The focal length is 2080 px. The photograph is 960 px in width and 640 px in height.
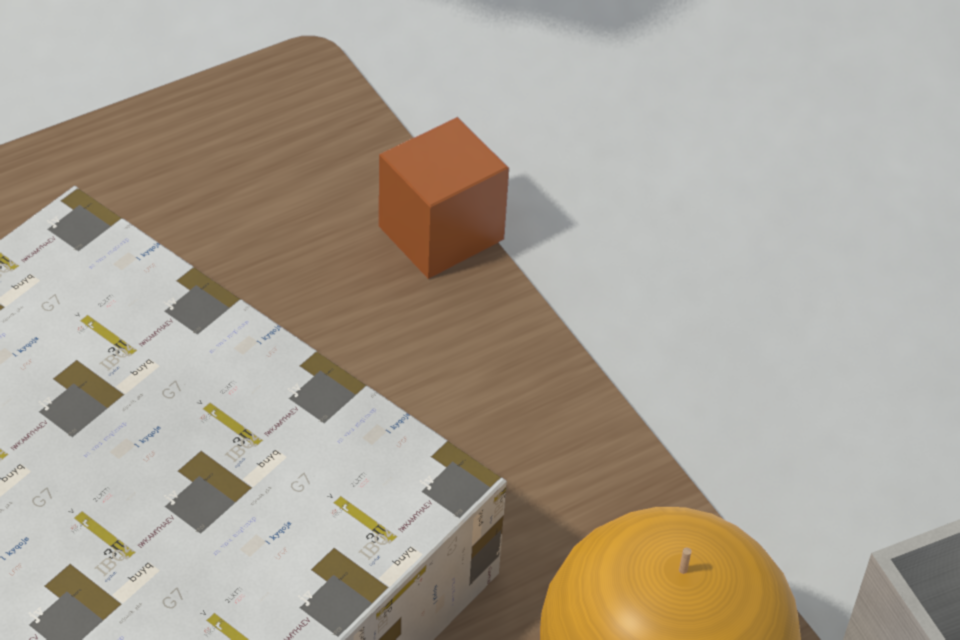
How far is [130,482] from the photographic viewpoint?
66.1cm

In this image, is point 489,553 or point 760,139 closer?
point 489,553

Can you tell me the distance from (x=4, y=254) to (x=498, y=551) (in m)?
0.200

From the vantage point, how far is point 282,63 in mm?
870

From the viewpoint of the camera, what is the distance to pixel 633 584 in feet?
2.041

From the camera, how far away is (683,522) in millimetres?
640

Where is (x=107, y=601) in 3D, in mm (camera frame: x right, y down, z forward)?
(-113, 86, 632)

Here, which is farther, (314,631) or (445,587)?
(445,587)

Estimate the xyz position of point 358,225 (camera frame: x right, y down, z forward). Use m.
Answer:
(-0.047, -0.037, 0.812)

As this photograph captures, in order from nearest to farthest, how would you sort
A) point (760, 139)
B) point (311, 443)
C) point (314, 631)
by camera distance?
point (314, 631), point (311, 443), point (760, 139)

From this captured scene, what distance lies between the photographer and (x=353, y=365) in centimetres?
76.6

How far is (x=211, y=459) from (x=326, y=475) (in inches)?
1.48

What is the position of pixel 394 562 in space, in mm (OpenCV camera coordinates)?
(-27, 75, 645)

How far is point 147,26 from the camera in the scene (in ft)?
2.904

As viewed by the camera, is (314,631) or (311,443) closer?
(314,631)

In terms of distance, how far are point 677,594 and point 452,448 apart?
96 mm

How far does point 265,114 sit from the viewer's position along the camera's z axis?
850mm

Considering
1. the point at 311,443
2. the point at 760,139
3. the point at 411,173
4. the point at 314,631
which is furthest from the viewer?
the point at 760,139

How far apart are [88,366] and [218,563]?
91mm

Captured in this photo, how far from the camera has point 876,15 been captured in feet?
2.981

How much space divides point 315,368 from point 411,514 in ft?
0.220

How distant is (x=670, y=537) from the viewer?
0.633 metres

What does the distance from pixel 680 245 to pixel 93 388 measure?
0.249m
